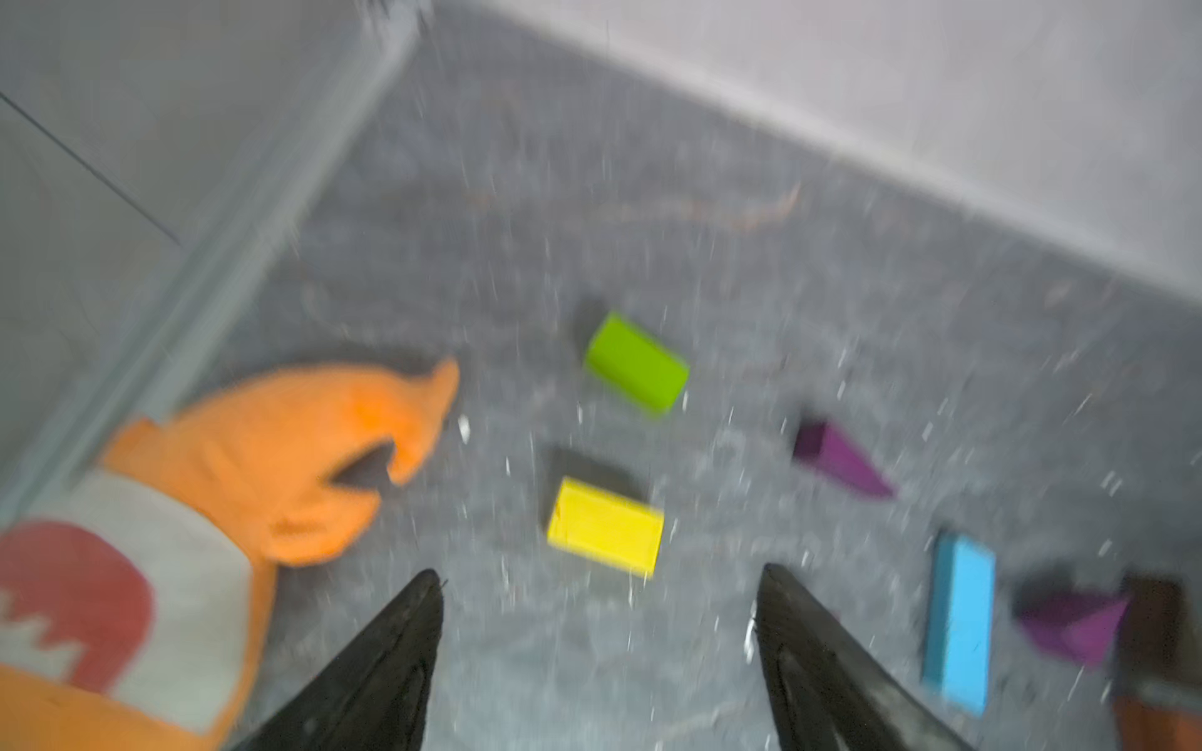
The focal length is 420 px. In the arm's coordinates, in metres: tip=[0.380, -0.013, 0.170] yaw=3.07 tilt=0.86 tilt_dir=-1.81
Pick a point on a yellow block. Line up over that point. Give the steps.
Yellow block: pixel (607, 527)
Going straight down, the gripper lands at: (547, 559)
Gap right in the picture ≈ 0.029 m
Gap up in the picture ≈ 0.015 m
Picture right, in the arm's axes = (cos(yaw), sin(yaw)) = (cos(3.07), sin(3.07)) = (-0.997, 0.072)
Picture up, in the arm's axes = (-sin(yaw), cos(yaw)) = (-0.072, -0.997)
Move = gap right × picture right + gap up × picture up = 0.029 × (-0.997, 0.072) + 0.015 × (-0.072, -0.997) = (-0.030, -0.013) m
Goal = tip + move = (0.380, -0.013) + (-0.030, -0.013) = (0.350, -0.026) m
Distance to move = √((-0.030)² + (-0.013)²) = 0.033 m
Lined up before moving (within 0.02 m)? 0.033 ≥ 0.02, so no
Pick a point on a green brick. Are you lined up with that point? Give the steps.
Green brick: pixel (628, 358)
Going straight down, the gripper lands at: (547, 559)
Gap right in the picture ≈ 0.042 m
Gap up in the picture ≈ 0.105 m
Picture right, in the arm's axes = (cos(yaw), sin(yaw)) = (cos(3.07), sin(3.07)) = (-0.997, 0.072)
Picture up, in the arm's axes = (-sin(yaw), cos(yaw)) = (-0.072, -0.997)
Move = gap right × picture right + gap up × picture up = 0.042 × (-0.997, 0.072) + 0.105 × (-0.072, -0.997) = (-0.049, -0.102) m
Goal = tip + move = (0.380, -0.013) + (-0.049, -0.102) = (0.331, -0.115) m
Distance to move = √((-0.049)² + (-0.102)²) = 0.113 m
Lined up (within 0.02 m)? 0.113 ≥ 0.02, so no
